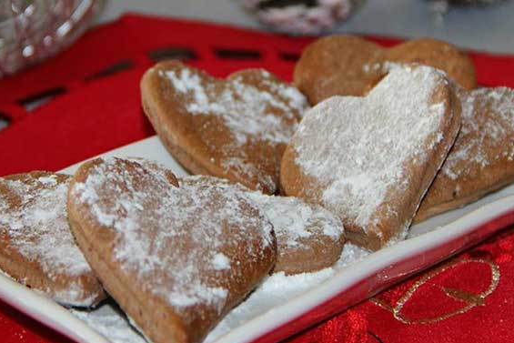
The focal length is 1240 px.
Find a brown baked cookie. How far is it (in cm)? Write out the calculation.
Position in the image: (168, 247)
Edges: (74, 180), (241, 298)
Size in the image = √((241 − 74)² + (298 − 180)²) = 204 px
True size ≈ 5.5 cm
Distance = focal length × true size ÷ size in the image = 1240 × 5.5 ÷ 204 = 33.4 cm
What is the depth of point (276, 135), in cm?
41.9
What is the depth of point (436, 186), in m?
0.392
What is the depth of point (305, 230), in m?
0.365
